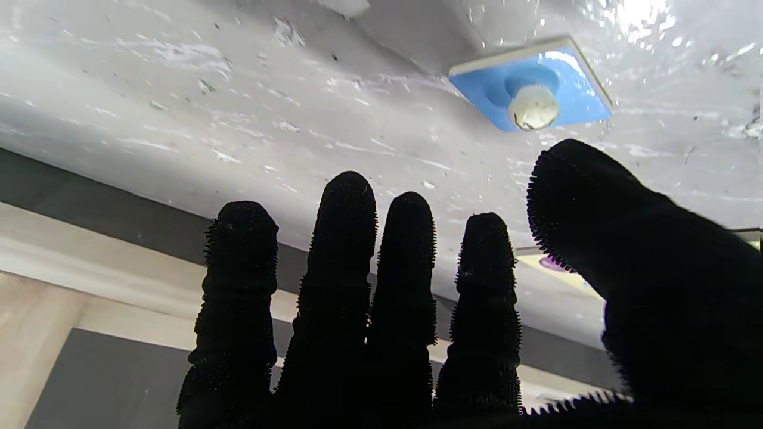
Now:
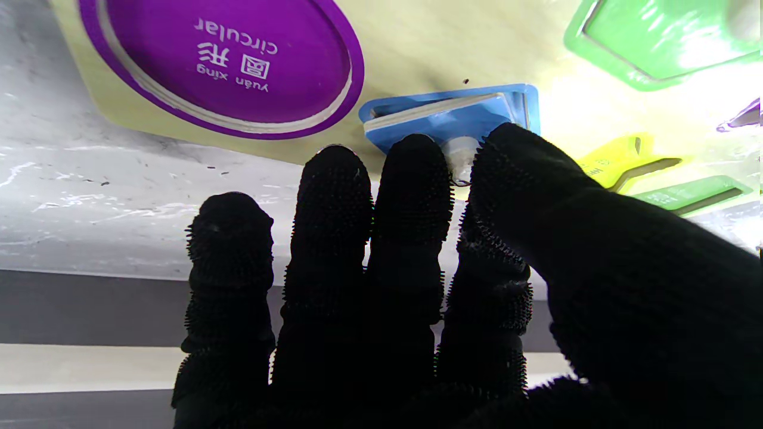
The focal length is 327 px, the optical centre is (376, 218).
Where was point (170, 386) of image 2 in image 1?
hidden
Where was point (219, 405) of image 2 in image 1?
on the gripper
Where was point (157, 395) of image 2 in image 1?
hidden
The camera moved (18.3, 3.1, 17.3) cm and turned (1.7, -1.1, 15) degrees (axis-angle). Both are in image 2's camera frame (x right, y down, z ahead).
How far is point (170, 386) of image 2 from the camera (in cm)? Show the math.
Match in image 1: hidden, so can't triangulate
Estimated depth ≈ 31.0 cm
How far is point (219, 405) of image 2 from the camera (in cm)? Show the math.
Match in image 1: it moves with the camera, so can't triangulate
Estimated depth ≈ 8.7 cm
